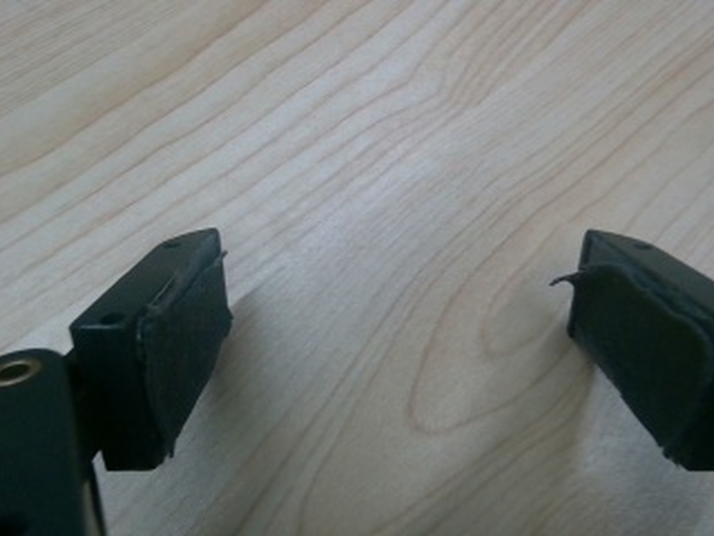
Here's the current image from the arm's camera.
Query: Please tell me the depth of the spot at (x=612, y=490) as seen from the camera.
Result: 91mm
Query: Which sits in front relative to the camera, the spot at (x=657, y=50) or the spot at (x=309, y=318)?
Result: the spot at (x=309, y=318)
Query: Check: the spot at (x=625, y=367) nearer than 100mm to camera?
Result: yes
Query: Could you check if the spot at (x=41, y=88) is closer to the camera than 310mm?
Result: yes
